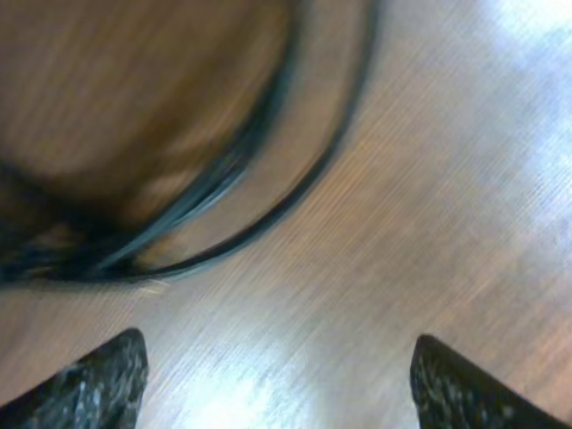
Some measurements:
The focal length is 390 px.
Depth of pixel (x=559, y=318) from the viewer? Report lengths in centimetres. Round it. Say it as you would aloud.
twenty-one centimetres
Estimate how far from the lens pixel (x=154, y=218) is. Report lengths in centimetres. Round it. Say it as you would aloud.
fifteen centimetres
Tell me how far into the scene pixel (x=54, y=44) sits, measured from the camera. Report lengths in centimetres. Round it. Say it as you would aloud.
twelve centimetres
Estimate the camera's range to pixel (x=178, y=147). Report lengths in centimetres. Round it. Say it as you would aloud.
fourteen centimetres
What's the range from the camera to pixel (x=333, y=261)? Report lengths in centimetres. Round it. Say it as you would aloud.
seventeen centimetres
